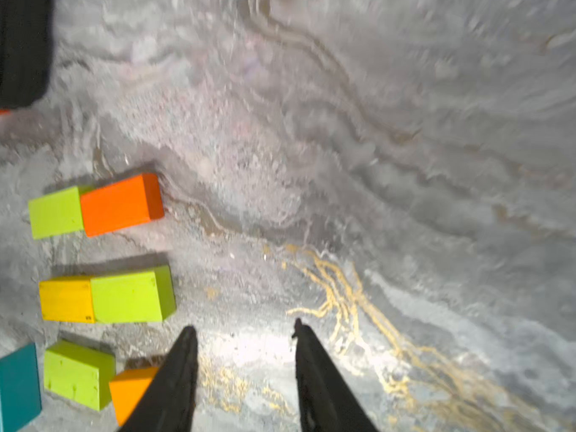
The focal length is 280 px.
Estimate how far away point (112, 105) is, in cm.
21.1
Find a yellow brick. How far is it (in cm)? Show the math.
Location: (67, 291)
Edge pixels: (63, 277), (69, 321)
Size in pixels = √((69 − 63)² + (321 − 277)²) = 44 px
Actual size ≈ 3.1 cm
Depth = focal length × actual size / size in pixels = 280 × 3.1 / 44 = 19.7 cm
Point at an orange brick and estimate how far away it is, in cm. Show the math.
Location: (124, 204)
Edge pixels: (115, 183), (127, 226)
Size in pixels = √((127 − 115)² + (226 − 183)²) = 45 px
Actual size ≈ 2.8 cm
Depth = focal length × actual size / size in pixels = 280 × 2.8 / 45 = 17.4 cm
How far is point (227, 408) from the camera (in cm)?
17.8
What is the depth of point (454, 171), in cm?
13.1
